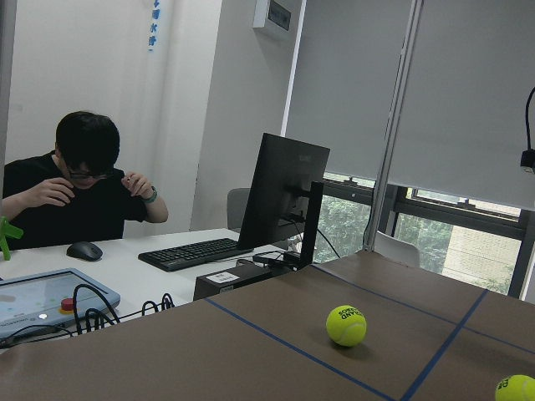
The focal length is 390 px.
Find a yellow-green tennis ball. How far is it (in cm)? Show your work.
Location: (346, 321)
Endpoints: (346, 305), (346, 346)
Apparent span = 346 - 305 = 41 px
Physical span: about 6.7 cm
Depth = focal length * physical span / apparent span = 390 * 6.7 / 41 = 63.7 cm
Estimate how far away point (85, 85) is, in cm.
226.8
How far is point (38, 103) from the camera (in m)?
2.09
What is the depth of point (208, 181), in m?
2.46
